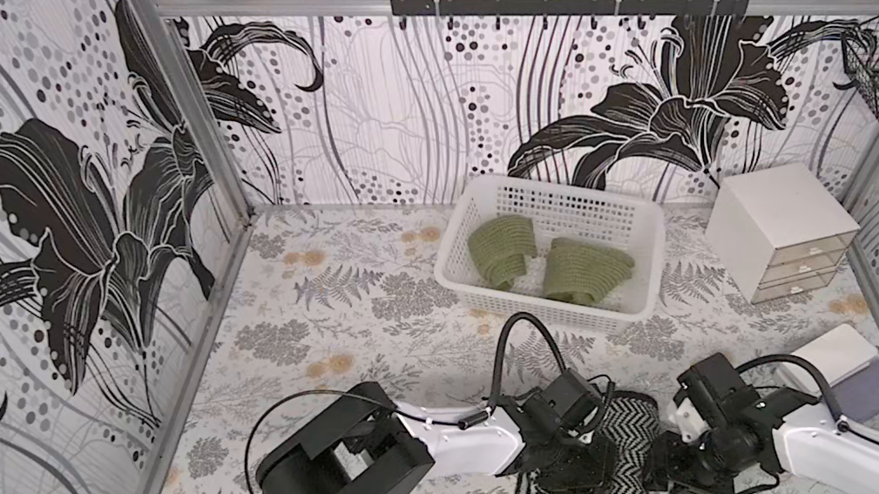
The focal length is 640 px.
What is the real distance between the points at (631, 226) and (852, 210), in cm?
47.0
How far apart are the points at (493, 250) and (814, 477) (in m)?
0.61
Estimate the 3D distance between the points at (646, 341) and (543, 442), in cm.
39.7
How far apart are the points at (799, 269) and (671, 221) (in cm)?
25.7
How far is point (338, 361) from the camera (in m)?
1.02
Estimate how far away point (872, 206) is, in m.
1.21
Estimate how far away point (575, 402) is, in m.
0.73
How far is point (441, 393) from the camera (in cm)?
98.7
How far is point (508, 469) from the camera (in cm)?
66.1
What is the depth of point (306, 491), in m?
0.50
